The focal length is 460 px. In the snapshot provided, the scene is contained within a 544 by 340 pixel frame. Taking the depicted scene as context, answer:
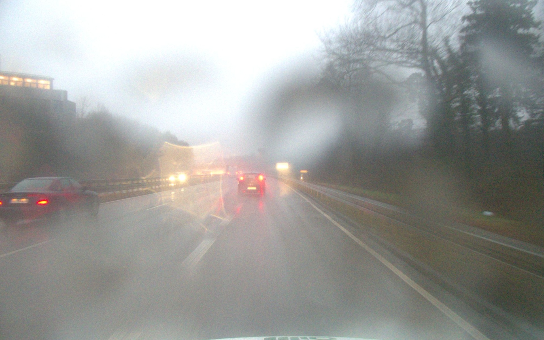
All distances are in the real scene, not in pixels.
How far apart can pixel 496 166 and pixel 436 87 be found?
41.7ft

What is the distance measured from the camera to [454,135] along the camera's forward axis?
3550cm

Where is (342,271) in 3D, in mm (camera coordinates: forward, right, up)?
(7138, 1038, -1542)

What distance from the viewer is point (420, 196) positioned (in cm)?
2679

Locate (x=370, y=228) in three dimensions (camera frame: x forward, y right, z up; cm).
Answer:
(1220, 250, -155)

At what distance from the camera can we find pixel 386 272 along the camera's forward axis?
7.26 m

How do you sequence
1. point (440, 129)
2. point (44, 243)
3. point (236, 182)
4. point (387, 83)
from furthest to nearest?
point (387, 83) > point (440, 129) > point (236, 182) > point (44, 243)

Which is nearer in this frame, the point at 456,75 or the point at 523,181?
the point at 523,181

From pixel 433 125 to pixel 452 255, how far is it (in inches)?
981

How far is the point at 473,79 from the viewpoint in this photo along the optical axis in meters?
31.9

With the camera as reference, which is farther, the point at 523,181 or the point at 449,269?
the point at 523,181

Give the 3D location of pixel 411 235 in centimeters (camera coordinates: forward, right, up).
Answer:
(1019, 301, -145)

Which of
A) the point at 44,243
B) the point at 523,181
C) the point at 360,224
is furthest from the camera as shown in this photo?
the point at 523,181

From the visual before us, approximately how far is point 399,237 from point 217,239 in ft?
13.0

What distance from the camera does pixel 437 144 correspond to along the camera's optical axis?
31.0 m

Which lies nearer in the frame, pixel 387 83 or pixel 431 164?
pixel 431 164

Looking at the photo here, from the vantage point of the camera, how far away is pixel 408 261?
7.73 metres

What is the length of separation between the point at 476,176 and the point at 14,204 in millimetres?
18500

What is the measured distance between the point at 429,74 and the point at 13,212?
26997 millimetres

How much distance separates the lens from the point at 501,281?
6.05m

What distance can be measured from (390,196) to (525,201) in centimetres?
1238

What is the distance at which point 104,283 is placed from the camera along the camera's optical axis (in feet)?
20.3

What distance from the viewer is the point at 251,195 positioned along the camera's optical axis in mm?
26072
